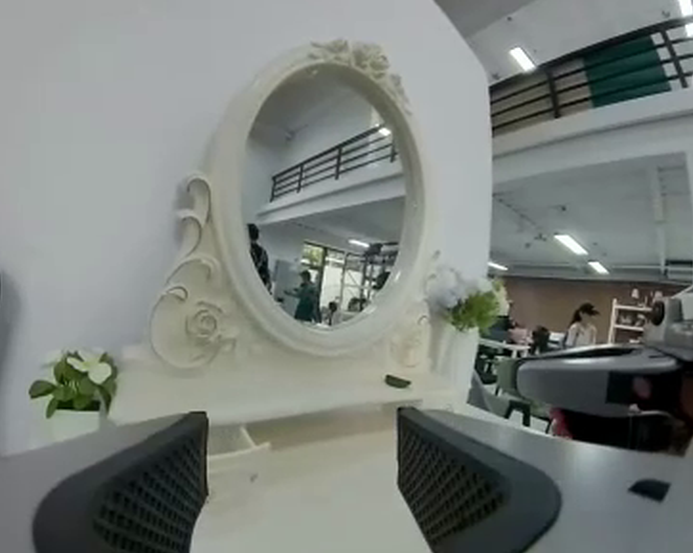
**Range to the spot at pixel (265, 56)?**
0.504 m

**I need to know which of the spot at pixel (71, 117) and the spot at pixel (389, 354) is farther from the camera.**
the spot at pixel (389, 354)

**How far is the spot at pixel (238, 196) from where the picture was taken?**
0.439 m

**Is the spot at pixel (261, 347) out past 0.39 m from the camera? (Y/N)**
Y

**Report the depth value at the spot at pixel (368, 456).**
0.471 m

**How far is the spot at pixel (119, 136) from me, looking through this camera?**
0.388 m

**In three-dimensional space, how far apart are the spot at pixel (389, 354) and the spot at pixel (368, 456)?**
0.263 m

